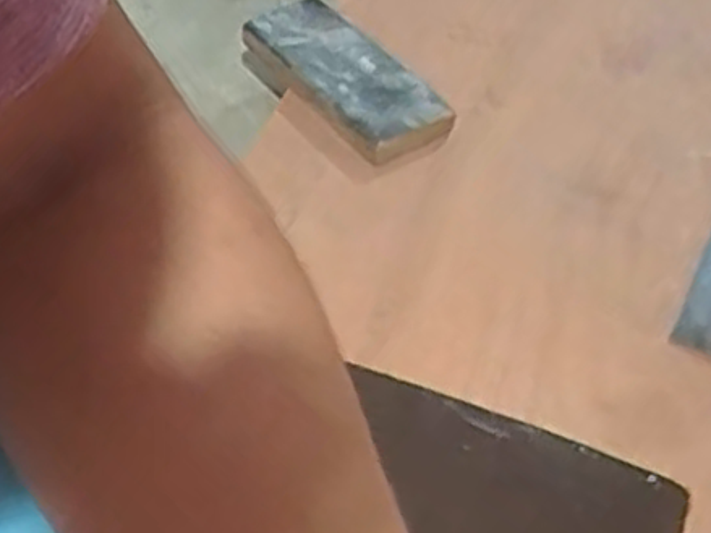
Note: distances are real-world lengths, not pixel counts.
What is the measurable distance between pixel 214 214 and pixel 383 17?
781 millimetres

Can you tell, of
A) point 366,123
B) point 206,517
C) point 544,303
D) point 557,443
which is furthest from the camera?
point 366,123

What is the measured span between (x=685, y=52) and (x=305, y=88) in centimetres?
36.5

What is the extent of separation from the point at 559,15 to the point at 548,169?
0.20m

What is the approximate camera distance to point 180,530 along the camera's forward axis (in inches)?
9.24

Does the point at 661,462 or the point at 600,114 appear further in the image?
the point at 600,114

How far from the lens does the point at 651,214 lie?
0.81m

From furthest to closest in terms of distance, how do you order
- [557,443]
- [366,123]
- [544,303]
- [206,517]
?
[366,123] > [544,303] > [557,443] > [206,517]

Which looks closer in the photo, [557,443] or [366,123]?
[557,443]

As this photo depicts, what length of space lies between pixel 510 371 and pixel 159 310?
486 millimetres

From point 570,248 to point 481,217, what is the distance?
0.08 metres

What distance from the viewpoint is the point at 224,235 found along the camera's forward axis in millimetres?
265

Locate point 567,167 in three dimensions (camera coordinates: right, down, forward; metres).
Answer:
(0.172, -0.080, 0.855)

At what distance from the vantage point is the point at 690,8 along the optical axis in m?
1.03

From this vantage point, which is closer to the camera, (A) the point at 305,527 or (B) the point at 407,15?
(A) the point at 305,527

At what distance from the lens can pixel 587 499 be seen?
640 mm

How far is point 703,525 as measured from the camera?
0.65m

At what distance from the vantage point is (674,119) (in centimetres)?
91.7

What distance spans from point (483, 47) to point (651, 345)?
0.35 meters

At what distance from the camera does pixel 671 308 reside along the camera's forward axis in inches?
29.57

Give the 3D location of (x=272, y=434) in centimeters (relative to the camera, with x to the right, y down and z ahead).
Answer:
(-2.0, 4.1, 24.4)

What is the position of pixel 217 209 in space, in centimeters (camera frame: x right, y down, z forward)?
(-3.7, -1.5, 26.9)

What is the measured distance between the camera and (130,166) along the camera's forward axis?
257 mm
